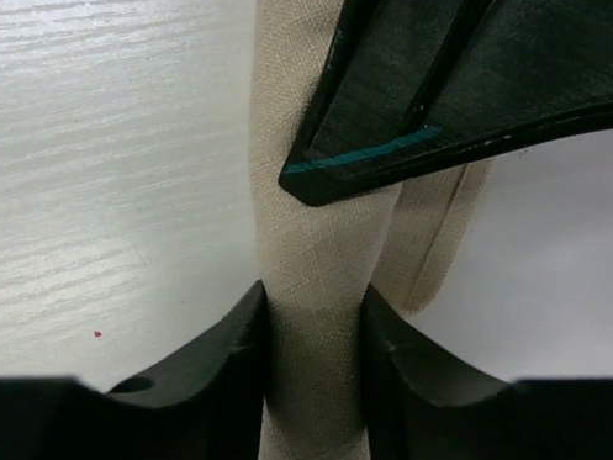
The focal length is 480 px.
lens-to-spot at (172,74) distance: 141 millimetres
depth reading for the spot at (334,127): 113 millimetres
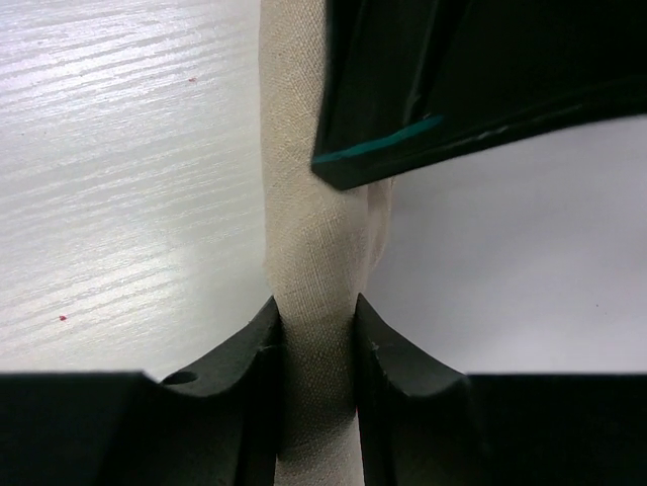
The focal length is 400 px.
lens-to-spot at (207,220) distance: 145 millimetres
depth reading for the spot at (464,251): 172 millimetres
